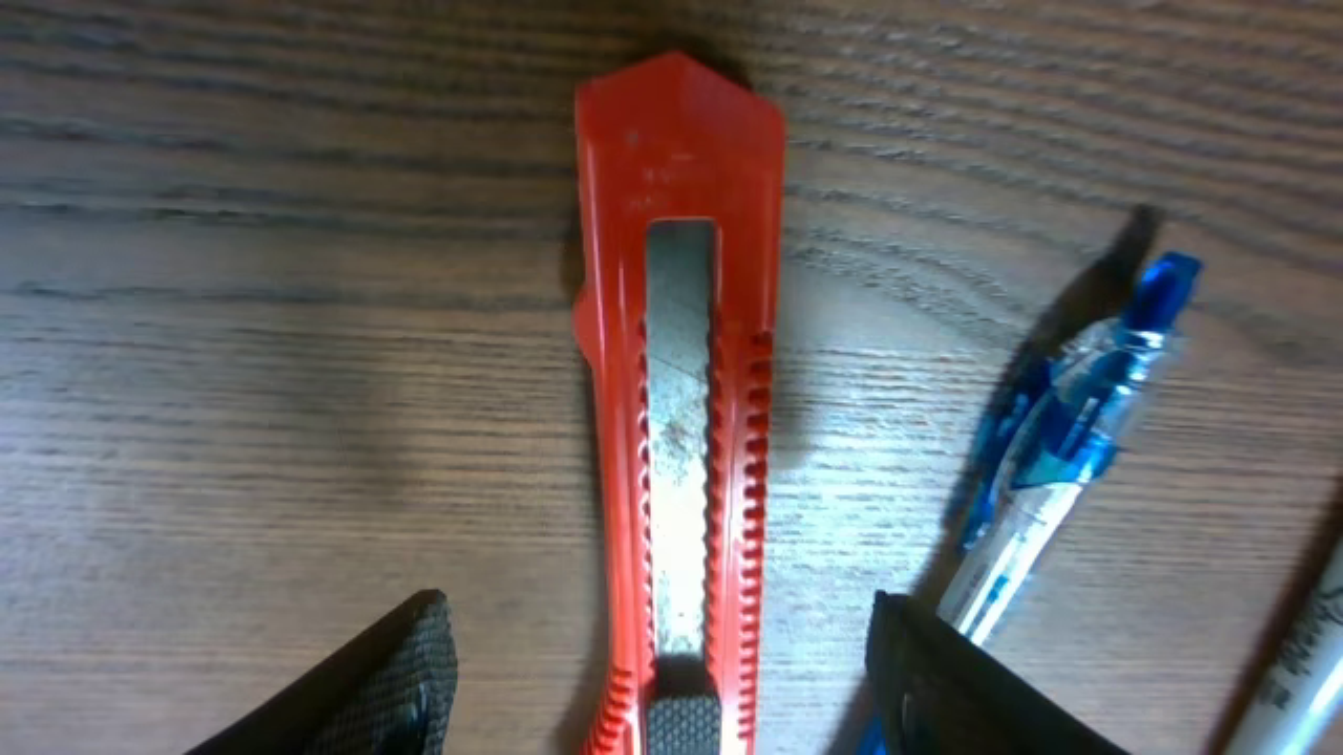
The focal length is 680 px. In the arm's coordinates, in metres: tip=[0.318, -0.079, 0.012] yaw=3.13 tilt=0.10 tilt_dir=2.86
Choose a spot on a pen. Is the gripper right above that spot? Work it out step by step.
Pen: pixel (1071, 416)
Going straight down, the gripper lands at: (656, 560)
Offset right in the image ≈ 0.062 m
Offset up in the image ≈ 0.023 m
Image right, in the arm's axes = (cos(yaw), sin(yaw)) = (cos(3.13), sin(3.13)) = (-1.000, 0.012)
Image up, in the arm's axes = (-sin(yaw), cos(yaw)) = (-0.012, -1.000)
Move = offset right × image right + offset up × image up = 0.062 × (-1.000, 0.012) + 0.023 × (-0.012, -1.000) = (-0.062, -0.022) m
New position = tip + move = (0.318, -0.079) + (-0.062, -0.022) = (0.256, -0.101) m
Distance to move = √((-0.062)² + (-0.022)²) = 0.066 m
Lined up (within 0.02 m)? 0.066 ≥ 0.02, so no
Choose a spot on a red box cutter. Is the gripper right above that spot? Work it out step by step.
Red box cutter: pixel (678, 133)
Going straight down, the gripper lands at: (656, 560)
Offset right in the image ≈ 0.002 m
Offset up in the image ≈ 0.064 m
Image right, in the arm's axes = (cos(yaw), sin(yaw)) = (cos(3.13), sin(3.13)) = (-1.000, 0.012)
Image up, in the arm's axes = (-sin(yaw), cos(yaw)) = (-0.012, -1.000)
Move = offset right × image right + offset up × image up = 0.002 × (-1.000, 0.012) + 0.064 × (-0.012, -1.000) = (-0.003, -0.064) m
New position = tip + move = (0.318, -0.079) + (-0.003, -0.064) = (0.315, -0.143) m
Distance to move = √((-0.003)² + (-0.064)²) = 0.064 m
Lined up (within 0.02 m)? 0.064 ≥ 0.02, so no
